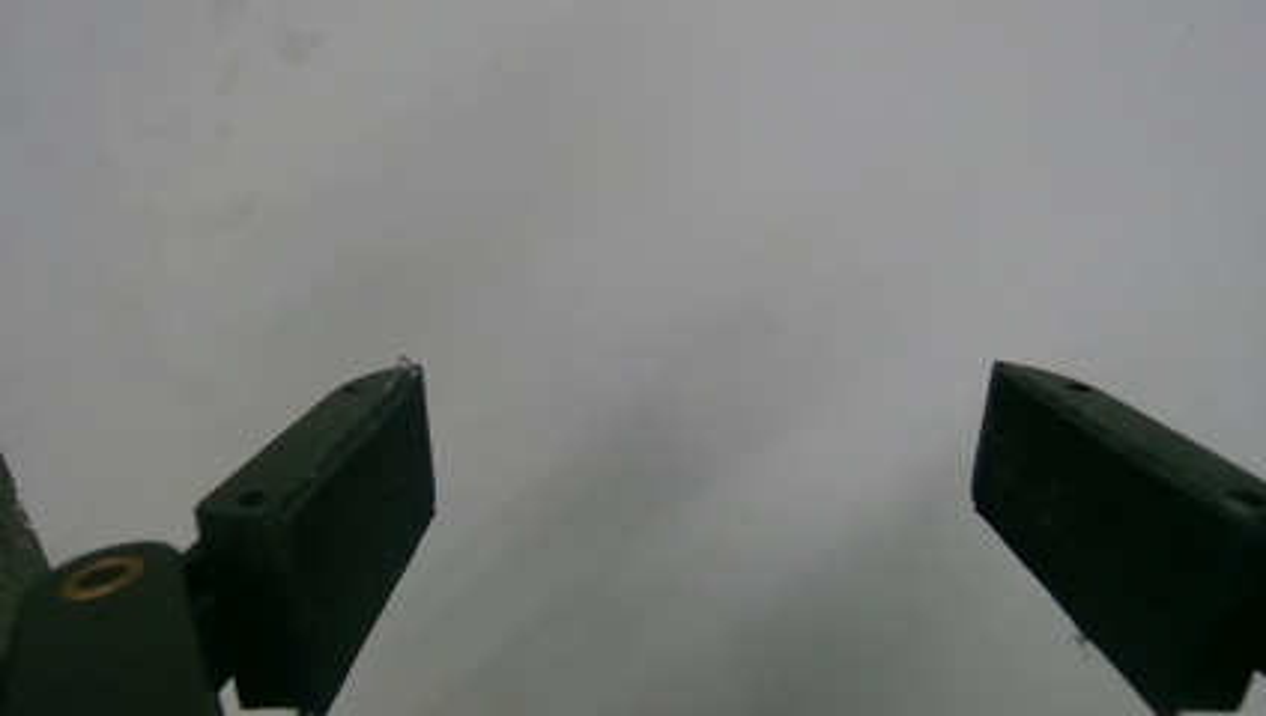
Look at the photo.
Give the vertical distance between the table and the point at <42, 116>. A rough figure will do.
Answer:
~0cm
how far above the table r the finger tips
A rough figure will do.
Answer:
~4cm
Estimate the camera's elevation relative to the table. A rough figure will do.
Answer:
~15cm
